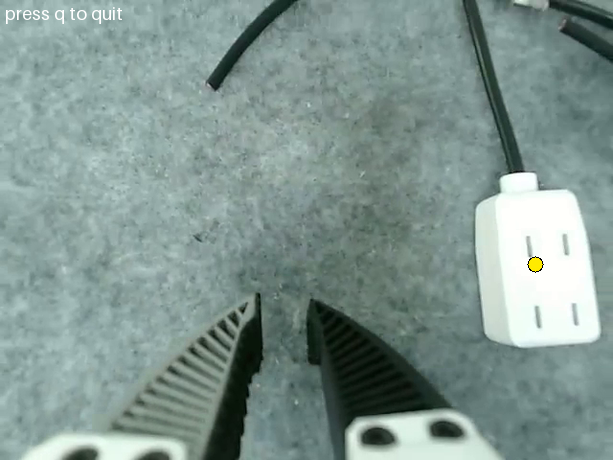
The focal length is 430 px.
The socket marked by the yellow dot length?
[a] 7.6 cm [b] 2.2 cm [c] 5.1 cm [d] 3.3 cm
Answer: c
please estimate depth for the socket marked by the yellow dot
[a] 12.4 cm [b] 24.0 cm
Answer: a
